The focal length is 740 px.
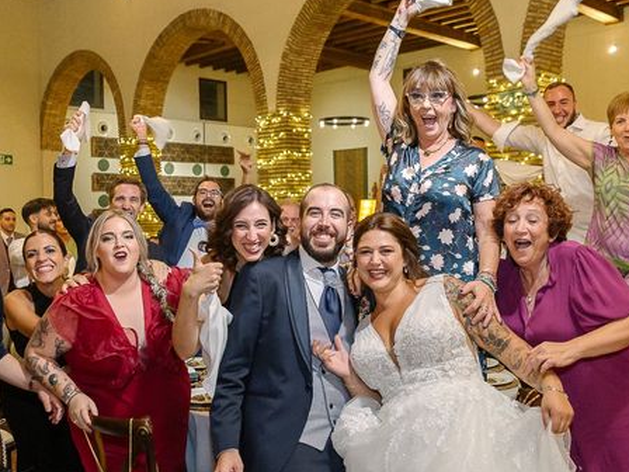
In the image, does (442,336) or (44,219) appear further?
(44,219)

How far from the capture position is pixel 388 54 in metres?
2.85

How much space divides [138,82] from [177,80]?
177 inches

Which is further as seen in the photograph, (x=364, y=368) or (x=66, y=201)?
(x=66, y=201)

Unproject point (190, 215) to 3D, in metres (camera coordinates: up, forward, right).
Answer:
(0.13, 4.89, -0.82)

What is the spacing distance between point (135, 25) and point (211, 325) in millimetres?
9108

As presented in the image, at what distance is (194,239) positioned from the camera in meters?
4.85

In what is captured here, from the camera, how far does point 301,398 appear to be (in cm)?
231

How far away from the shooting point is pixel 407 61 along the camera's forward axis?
48.4 ft

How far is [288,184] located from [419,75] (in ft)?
20.1

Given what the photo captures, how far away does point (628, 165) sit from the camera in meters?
3.23

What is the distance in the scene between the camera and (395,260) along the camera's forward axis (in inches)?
89.4

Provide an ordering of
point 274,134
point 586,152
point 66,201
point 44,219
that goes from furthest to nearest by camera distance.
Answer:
1. point 274,134
2. point 44,219
3. point 66,201
4. point 586,152

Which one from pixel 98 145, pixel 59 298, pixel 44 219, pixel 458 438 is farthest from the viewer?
pixel 98 145

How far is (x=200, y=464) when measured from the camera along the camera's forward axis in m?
3.02

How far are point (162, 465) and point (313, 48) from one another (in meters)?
6.43

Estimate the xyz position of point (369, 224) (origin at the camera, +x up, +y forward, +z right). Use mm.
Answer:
(37, 2309, 174)

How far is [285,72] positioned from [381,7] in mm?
2538

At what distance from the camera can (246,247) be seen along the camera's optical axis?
2585 mm

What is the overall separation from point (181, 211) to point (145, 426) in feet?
8.99

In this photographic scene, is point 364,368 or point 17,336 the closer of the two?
point 364,368

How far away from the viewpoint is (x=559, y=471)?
6.48 feet

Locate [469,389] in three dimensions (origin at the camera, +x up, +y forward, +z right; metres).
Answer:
(-0.45, 2.13, 0.46)
